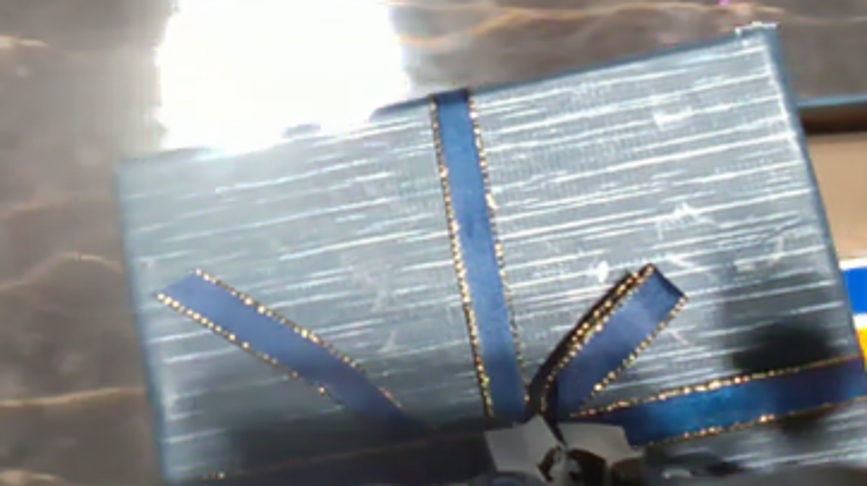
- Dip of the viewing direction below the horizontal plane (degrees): 82
